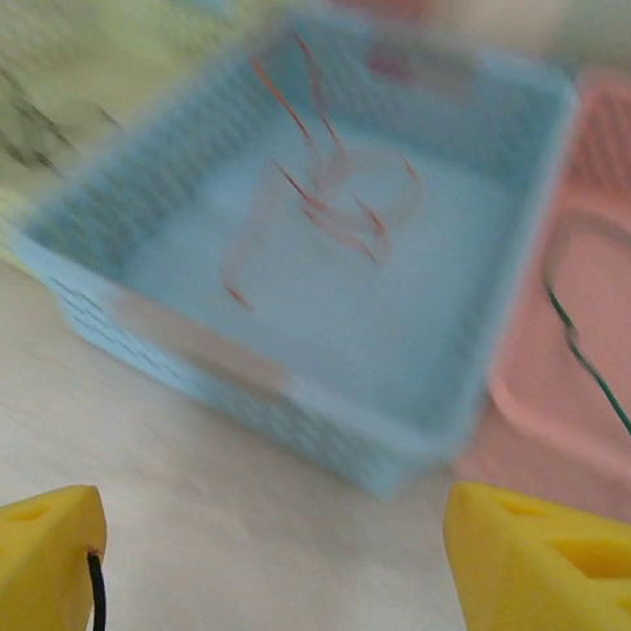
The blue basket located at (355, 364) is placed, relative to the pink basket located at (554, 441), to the left in this shot.
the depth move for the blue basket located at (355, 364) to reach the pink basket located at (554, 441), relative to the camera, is closer
